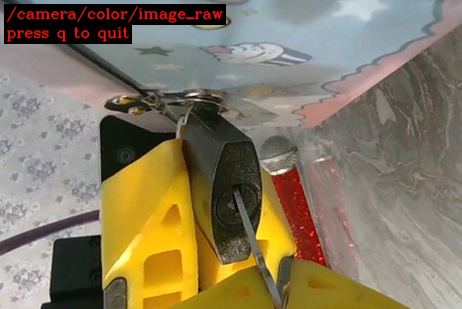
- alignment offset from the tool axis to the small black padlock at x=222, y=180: left by 14 millimeters, up by 15 millimeters
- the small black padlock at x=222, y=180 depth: 104 millimeters
